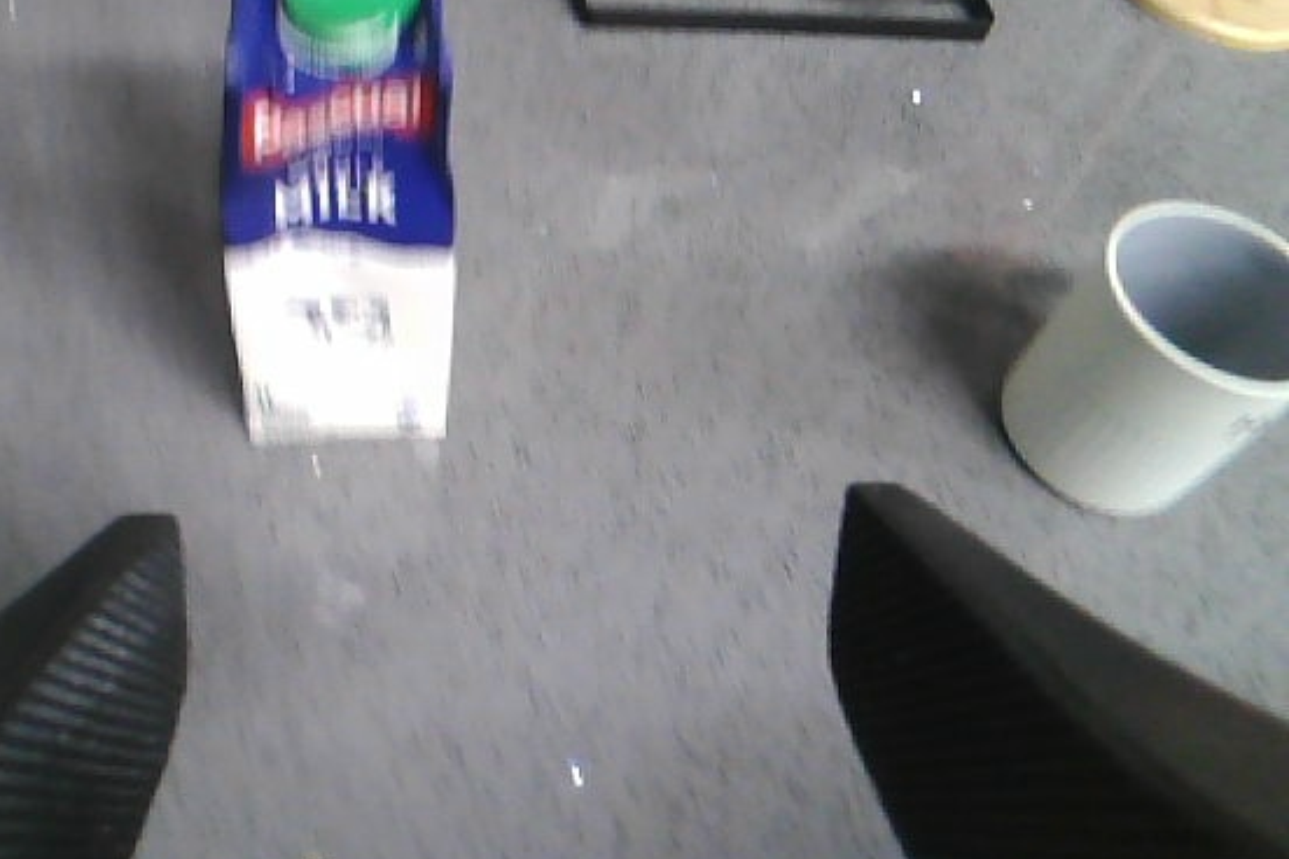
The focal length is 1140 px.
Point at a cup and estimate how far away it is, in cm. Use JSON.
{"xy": [1161, 367], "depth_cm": 38.9}
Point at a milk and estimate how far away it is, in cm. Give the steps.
Position in the image: (337, 187)
Endpoints: (223, 141), (449, 141)
Size in pixels = 449 − 223 = 226 px
Actual size ≈ 6.2 cm
Depth = focal length × actual size ÷ size in pixels = 1140 × 6.2 ÷ 226 = 31.3 cm
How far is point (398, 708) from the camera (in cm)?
38.1
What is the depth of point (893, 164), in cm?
56.7
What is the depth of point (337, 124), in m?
0.319
